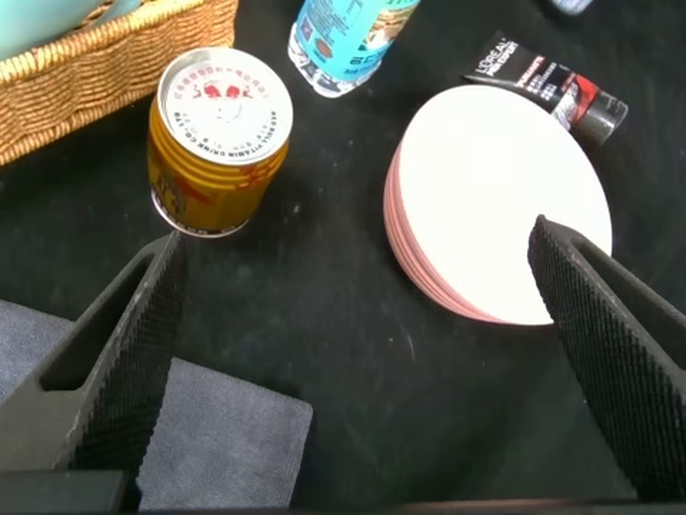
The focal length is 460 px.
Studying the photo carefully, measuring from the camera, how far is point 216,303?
261mm

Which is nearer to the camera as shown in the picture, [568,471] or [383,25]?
[383,25]

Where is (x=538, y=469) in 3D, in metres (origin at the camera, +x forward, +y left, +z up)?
(0.304, -0.126, -0.138)

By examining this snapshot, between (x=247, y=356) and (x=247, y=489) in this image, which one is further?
(x=247, y=356)

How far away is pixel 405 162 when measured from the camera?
0.844ft

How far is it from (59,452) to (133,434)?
0.070 feet

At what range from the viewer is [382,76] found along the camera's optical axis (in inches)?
13.81

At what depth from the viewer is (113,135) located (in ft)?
0.873

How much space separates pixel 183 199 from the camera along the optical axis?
226mm

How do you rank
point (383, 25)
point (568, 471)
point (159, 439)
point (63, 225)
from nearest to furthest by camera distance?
point (159, 439) < point (63, 225) < point (383, 25) < point (568, 471)

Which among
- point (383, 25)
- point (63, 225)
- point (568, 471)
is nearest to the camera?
point (63, 225)

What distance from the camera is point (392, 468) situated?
0.270m

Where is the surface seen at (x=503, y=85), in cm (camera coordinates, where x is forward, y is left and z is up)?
(38.2, -13.1, 14.1)

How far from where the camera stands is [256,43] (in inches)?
12.51

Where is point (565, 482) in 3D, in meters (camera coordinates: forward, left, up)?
(0.308, -0.145, -0.148)

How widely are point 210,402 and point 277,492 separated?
55mm

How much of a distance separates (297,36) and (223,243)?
0.504 ft

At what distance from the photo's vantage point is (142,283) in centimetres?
9.0

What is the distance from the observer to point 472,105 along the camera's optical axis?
0.287 meters

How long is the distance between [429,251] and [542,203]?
0.095m

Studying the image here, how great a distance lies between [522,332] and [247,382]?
0.656 ft

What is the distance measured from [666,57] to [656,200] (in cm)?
19.1

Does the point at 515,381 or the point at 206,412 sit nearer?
the point at 206,412
